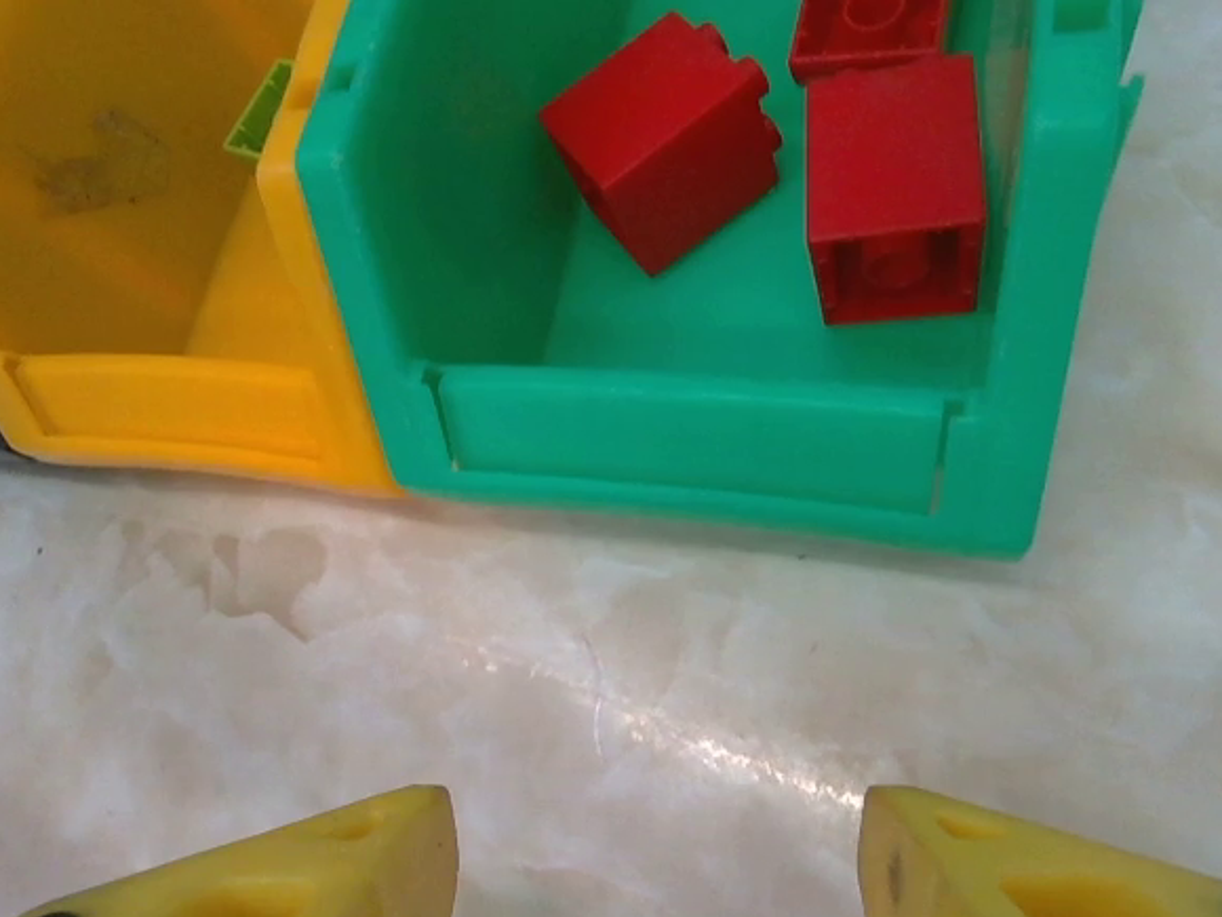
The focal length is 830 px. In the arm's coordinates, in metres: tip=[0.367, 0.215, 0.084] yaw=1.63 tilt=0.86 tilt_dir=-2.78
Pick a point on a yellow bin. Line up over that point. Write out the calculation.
Yellow bin: at (163, 332)
Spot straight below the gripper: (783, 825)
Offset right in the image ~ -0.167 m
Offset up in the image ~ 0.133 m
Image right, in the arm's axes = (cos(yaw), sin(yaw)) = (cos(1.63), sin(1.63)) = (-0.059, 0.998)
Image up, in the arm's axes = (-sin(yaw), cos(yaw)) = (-0.998, -0.059)
Move = offset right * image right + offset up * image up = -0.167 * (-0.059, 0.998) + 0.133 * (-0.998, -0.059) = (-0.123, -0.175) m
Goal = tip + move = (0.367, 0.215) + (-0.123, -0.175) = (0.244, 0.040) m
Distance to move = sqrt((-0.123)**2 + (-0.175)**2) = 0.214 m
Lined up before moving (within 0.02 m)? 0.214 >= 0.02, so no
